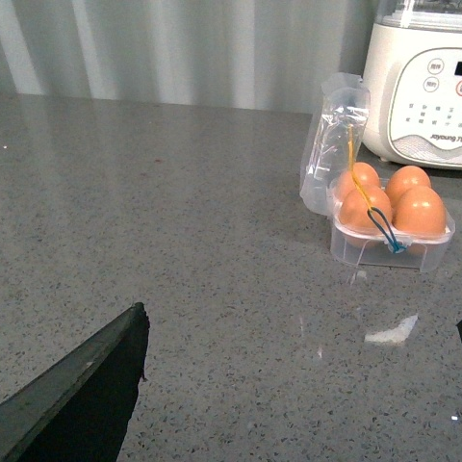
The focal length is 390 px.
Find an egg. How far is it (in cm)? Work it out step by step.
Pixel: (419, 216)
Edge pixels: (394, 211), (445, 211)
Apparent size = 445 − 394 = 51 px
True size ≈ 4.0 cm
Distance = focal length × true size / apparent size = 390 × 4.0 / 51 = 30.6 cm
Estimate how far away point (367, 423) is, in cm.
20.6
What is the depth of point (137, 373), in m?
0.093
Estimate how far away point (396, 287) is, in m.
0.304
